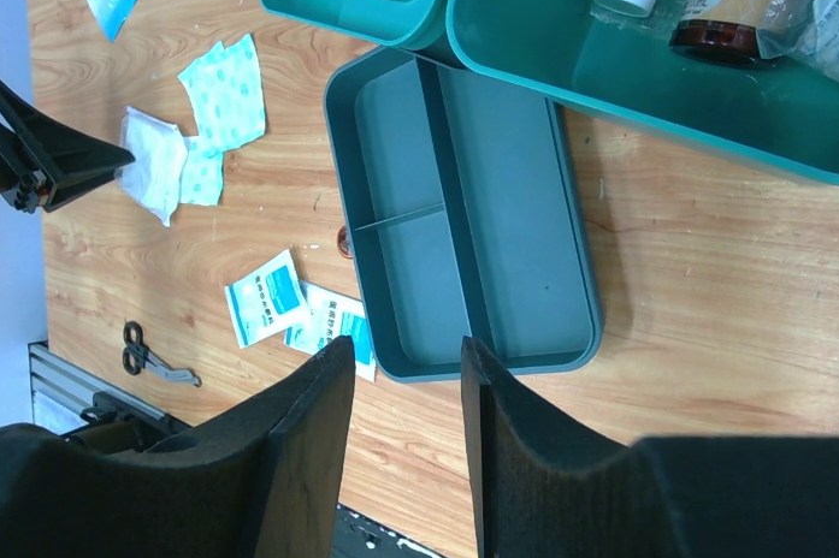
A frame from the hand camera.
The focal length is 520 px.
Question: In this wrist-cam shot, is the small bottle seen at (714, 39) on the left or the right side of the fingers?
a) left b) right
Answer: b) right

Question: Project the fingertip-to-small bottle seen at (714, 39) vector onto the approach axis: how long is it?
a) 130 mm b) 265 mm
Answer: a) 130 mm

